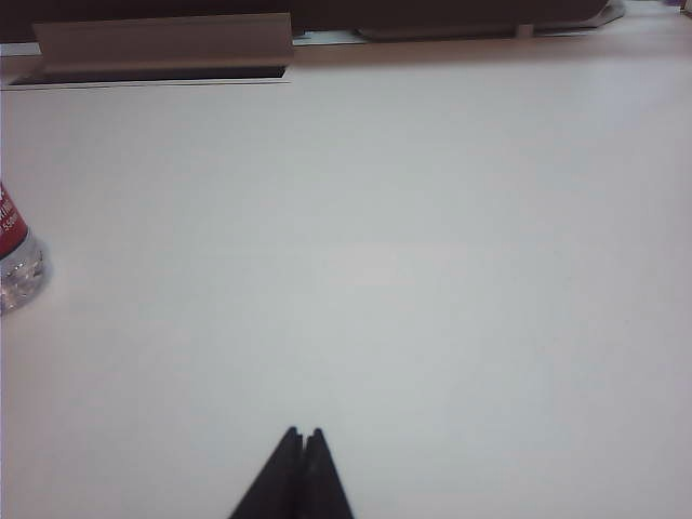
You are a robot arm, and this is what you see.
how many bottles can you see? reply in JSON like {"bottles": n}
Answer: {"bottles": 1}
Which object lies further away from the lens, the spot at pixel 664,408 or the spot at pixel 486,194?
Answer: Farther: the spot at pixel 486,194
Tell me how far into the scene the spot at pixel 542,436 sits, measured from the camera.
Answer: Around 8.6 inches.
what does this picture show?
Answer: A wrist-camera view of a mostly empty pale surface, with a partly visible object at the left edge, the gripper at the bottom and darker items along the top.
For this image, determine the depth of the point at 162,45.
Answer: It's roughly 26.9 inches from the lens.
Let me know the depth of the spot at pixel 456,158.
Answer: Somewhere near 16.7 inches.
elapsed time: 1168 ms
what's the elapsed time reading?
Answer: The elapsed time is 1168 ms.
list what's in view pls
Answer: A pale tabletop, part of a clear bottle with a red label, dark gripper tips, and some dark and brownish items along the far edge.
